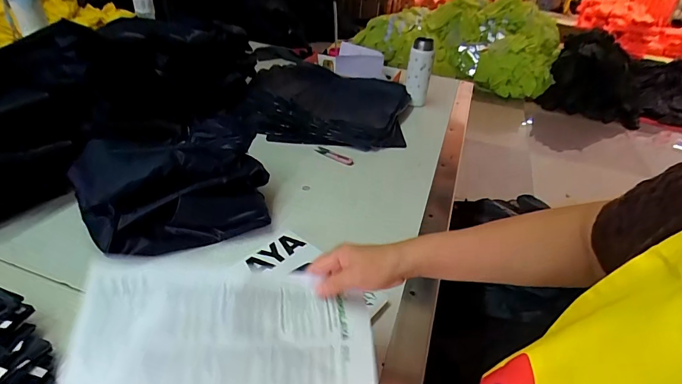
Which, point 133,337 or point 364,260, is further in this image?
point 364,260

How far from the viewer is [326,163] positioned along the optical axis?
33.63 inches

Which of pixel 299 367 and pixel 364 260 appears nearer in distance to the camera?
pixel 299 367

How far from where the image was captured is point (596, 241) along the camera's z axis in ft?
1.148

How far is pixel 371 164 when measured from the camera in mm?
893

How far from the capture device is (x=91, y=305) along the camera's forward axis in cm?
35.8

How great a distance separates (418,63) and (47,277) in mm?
983

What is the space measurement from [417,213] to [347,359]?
19.81 inches

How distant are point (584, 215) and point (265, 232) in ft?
1.517

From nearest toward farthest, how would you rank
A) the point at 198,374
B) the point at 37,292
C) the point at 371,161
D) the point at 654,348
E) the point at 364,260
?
the point at 654,348
the point at 198,374
the point at 364,260
the point at 37,292
the point at 371,161

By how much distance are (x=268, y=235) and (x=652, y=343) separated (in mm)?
534

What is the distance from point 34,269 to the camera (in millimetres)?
560

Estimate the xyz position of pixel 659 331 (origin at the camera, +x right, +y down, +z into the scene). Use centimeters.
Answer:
(15.2, 6.7, 18.5)

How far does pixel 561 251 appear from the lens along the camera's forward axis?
0.389 meters

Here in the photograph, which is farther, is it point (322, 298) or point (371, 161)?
point (371, 161)

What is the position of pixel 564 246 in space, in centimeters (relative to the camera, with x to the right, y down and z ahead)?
(22.3, 5.5, 38.7)

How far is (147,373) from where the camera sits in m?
0.339

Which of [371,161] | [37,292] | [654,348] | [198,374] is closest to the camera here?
[654,348]

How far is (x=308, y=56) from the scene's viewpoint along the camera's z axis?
1.271 metres

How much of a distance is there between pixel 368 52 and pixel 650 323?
3.508 feet

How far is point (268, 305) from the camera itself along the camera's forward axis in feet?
1.319

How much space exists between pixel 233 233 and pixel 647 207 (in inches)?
21.06

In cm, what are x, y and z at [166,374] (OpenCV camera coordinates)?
(-15.5, 16.1, 34.3)
